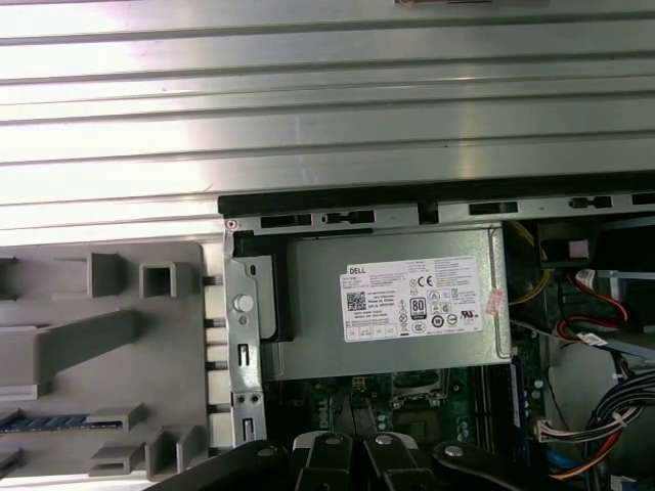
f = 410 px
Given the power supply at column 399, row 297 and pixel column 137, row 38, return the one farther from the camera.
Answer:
Pixel column 137, row 38
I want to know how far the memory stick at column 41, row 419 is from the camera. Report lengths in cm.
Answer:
~35.9 cm
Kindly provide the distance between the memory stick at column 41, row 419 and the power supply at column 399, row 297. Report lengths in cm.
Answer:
~34.9 cm
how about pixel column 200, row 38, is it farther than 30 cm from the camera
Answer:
Yes
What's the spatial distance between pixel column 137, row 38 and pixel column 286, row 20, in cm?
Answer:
~14.4 cm
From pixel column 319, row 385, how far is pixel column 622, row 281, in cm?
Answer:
~29.7 cm
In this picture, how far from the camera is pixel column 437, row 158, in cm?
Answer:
~38.9 cm
